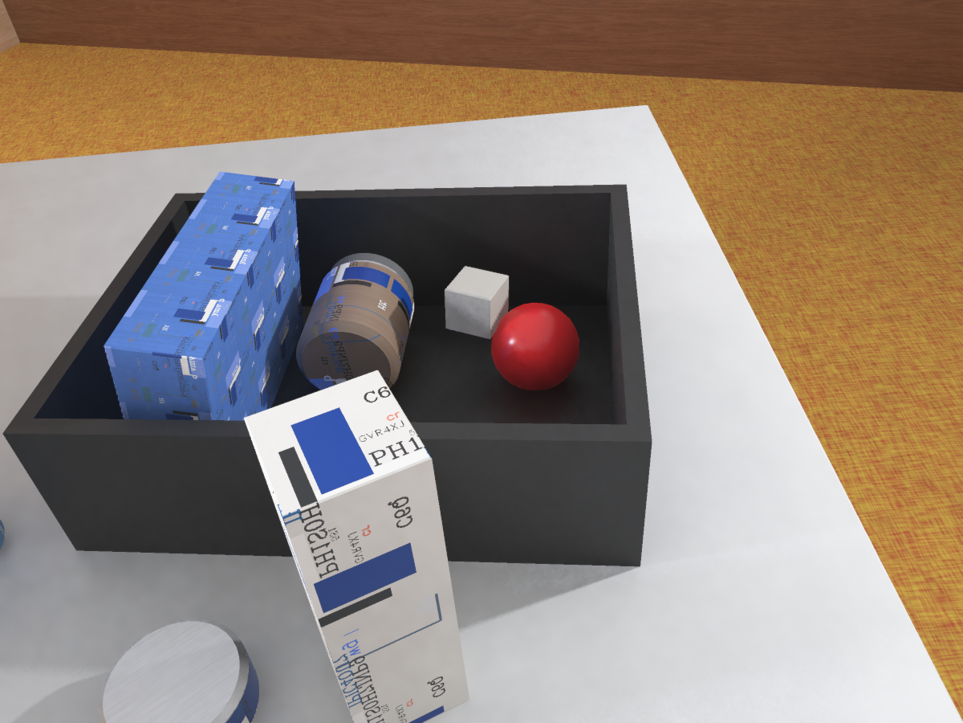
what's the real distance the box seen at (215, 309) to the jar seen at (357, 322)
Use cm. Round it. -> 12 centimetres
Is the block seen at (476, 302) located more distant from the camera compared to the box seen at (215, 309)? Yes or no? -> yes
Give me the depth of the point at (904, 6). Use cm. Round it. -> 292 centimetres
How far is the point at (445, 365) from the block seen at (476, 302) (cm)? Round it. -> 10 centimetres
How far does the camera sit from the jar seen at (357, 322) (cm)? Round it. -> 64 centimetres
